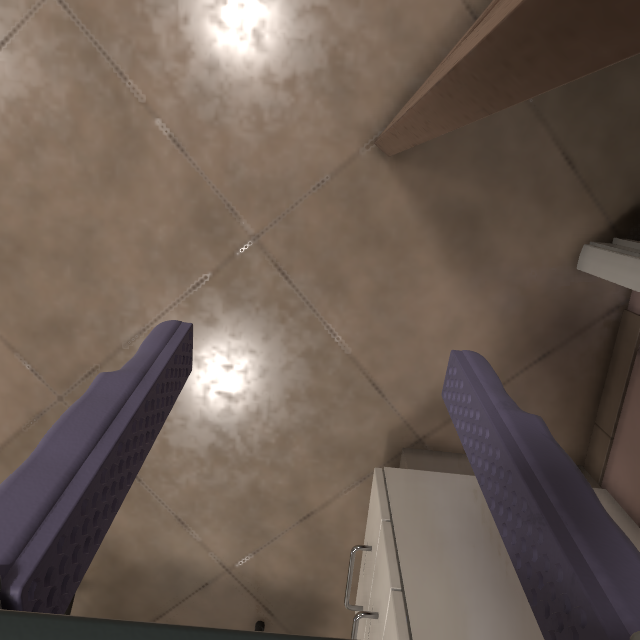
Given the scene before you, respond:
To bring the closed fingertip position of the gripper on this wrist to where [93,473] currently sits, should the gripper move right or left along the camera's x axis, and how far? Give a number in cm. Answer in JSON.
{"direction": "left", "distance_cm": 4.1}

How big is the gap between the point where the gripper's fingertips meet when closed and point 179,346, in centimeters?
4.5

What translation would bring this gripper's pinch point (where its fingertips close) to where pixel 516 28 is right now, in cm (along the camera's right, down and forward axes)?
(8.3, -13.6, 5.3)

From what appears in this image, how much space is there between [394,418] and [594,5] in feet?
3.362

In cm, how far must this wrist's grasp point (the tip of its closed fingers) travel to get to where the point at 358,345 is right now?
93.7

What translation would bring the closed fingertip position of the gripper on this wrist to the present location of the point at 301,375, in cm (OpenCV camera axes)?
(-4.0, 10.6, 95.4)

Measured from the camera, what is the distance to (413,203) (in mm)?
1022

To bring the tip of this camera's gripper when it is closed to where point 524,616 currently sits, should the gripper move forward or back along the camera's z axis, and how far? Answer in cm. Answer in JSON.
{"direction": "forward", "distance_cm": 55.7}

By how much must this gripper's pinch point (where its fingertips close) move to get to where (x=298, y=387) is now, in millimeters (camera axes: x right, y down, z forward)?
(-47, 133, 962)

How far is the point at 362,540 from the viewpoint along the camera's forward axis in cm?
122.5

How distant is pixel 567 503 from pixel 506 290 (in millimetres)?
1022

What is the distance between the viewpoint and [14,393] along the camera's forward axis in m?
1.152

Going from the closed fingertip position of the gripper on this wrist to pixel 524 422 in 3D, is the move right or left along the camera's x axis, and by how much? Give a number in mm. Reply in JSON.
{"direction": "right", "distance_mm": 49}

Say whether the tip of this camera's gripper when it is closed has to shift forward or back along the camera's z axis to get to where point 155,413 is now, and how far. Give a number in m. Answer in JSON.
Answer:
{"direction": "back", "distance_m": 0.038}

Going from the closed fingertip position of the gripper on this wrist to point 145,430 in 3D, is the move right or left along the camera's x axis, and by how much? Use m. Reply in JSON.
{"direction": "left", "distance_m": 0.041}

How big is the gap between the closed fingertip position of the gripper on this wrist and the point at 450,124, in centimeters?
34.0

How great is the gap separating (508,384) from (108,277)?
868 millimetres

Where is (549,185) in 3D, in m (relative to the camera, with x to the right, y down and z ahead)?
(0.441, -0.259, 1.006)

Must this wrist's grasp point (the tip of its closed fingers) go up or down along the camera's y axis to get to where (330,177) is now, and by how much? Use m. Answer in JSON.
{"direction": "up", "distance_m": 0.289}

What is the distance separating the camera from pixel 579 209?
1016 millimetres
